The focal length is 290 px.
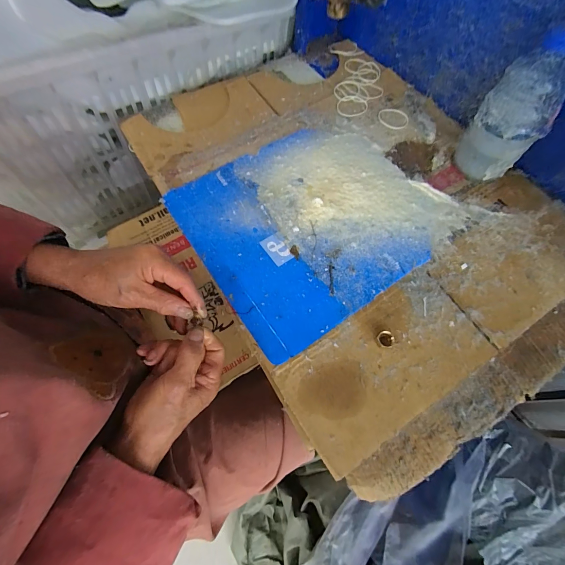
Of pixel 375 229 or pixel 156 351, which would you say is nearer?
pixel 156 351

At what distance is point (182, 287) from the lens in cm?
30.7

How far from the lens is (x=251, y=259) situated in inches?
15.55

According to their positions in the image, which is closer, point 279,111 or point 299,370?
point 299,370

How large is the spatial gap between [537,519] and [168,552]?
52.5 centimetres

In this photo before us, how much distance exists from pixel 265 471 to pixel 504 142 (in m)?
0.534

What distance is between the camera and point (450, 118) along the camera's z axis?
0.510 m

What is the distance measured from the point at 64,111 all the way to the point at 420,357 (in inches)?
25.87

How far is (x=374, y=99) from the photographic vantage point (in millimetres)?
526

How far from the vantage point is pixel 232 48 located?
56.2 centimetres

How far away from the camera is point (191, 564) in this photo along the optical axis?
0.748 m

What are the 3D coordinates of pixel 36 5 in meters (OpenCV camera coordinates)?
(-0.343, -0.386, 0.411)

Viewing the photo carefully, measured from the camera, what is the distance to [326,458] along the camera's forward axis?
1.010 ft

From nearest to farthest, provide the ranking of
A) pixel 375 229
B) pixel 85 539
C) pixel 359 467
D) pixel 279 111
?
pixel 85 539, pixel 359 467, pixel 375 229, pixel 279 111

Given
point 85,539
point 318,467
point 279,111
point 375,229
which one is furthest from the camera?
point 318,467

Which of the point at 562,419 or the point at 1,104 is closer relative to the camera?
the point at 1,104

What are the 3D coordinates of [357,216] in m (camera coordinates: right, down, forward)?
(0.107, -0.093, 0.418)

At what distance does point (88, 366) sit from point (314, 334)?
9.36 inches

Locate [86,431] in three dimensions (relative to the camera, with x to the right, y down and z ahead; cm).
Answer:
(-16.9, 12.8, 25.4)

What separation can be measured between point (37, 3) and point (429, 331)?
68.9cm

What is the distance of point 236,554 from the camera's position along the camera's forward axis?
0.767 metres

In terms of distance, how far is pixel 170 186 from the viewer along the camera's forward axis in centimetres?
44.6

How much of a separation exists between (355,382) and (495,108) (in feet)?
1.296
